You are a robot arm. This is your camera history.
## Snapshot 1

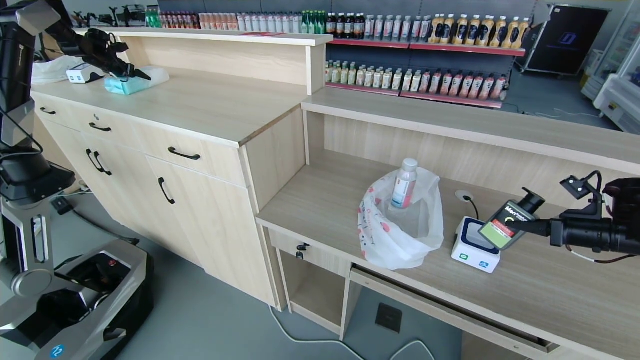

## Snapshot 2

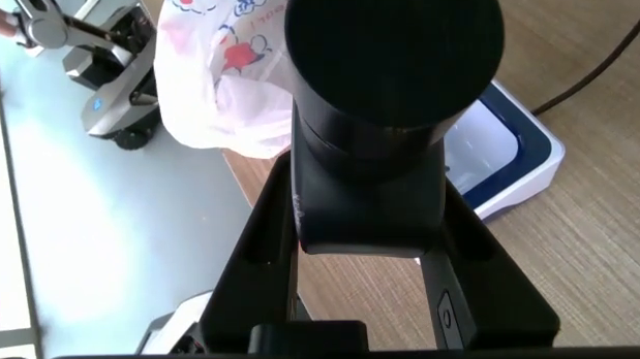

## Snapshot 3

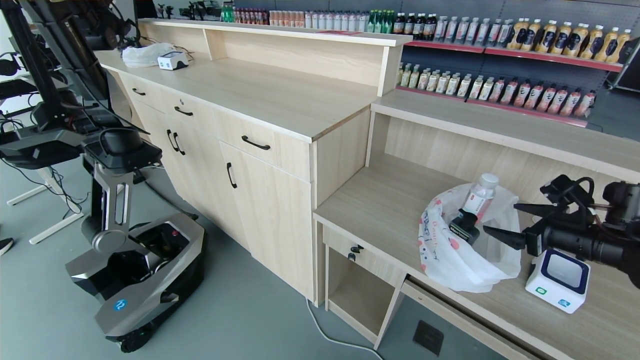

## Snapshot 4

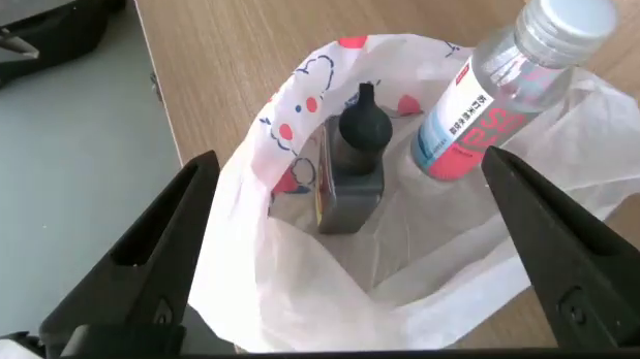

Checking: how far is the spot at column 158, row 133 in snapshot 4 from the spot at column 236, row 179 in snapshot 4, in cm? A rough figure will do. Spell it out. Ninety-two centimetres
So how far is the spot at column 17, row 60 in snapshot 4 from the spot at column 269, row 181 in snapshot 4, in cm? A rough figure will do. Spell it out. One hundred twenty-four centimetres
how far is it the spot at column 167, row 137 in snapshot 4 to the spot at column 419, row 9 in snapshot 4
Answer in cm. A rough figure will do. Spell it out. Eighty-three centimetres
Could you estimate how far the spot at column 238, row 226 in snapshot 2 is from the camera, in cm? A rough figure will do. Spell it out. One hundred fourteen centimetres
